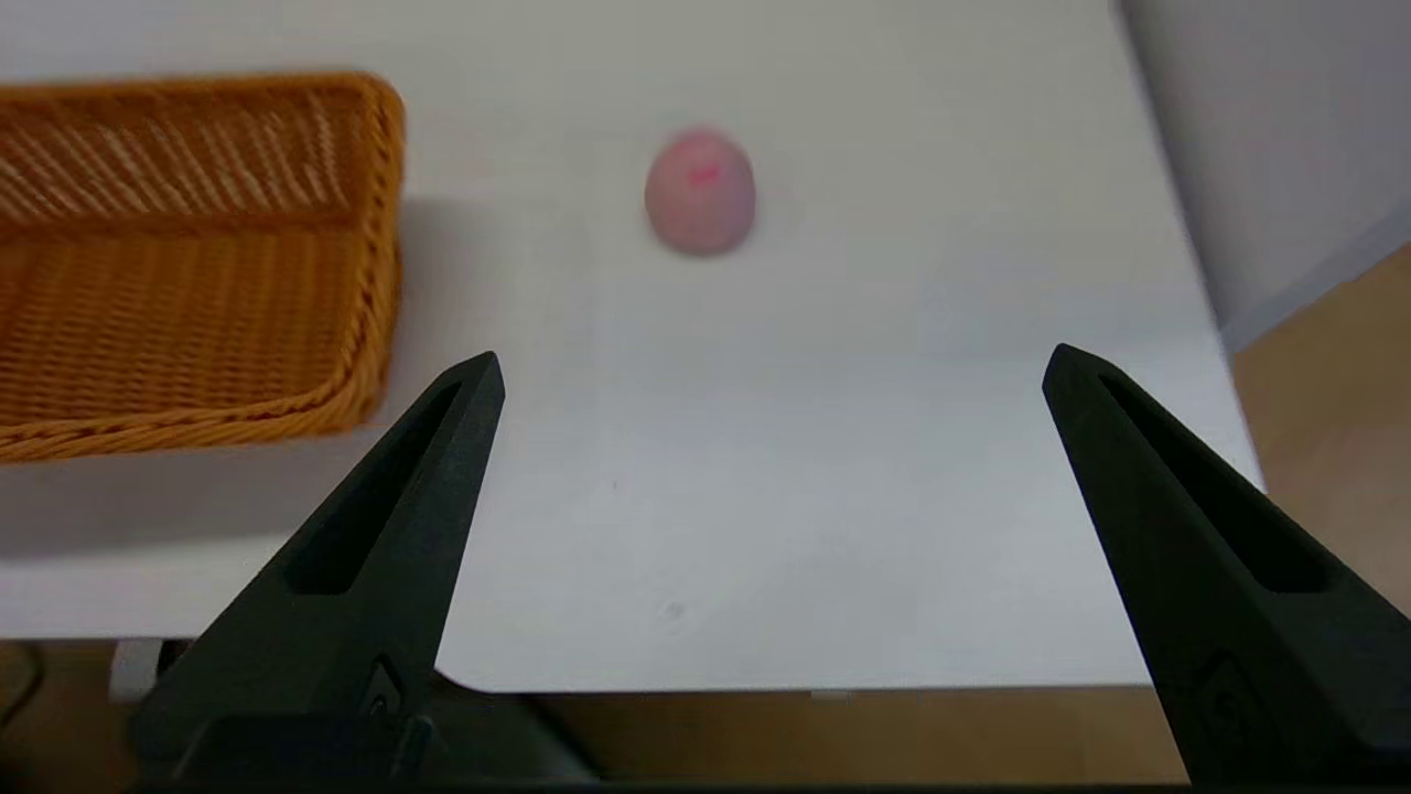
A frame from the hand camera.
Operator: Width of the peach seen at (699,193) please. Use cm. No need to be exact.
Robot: Approximately 6 centimetres.
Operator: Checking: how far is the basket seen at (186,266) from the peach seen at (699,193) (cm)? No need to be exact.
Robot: My estimate is 28 centimetres.
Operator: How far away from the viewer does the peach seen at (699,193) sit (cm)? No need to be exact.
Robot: It's 36 centimetres away.
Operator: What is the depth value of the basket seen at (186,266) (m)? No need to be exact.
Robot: Around 0.39 metres.
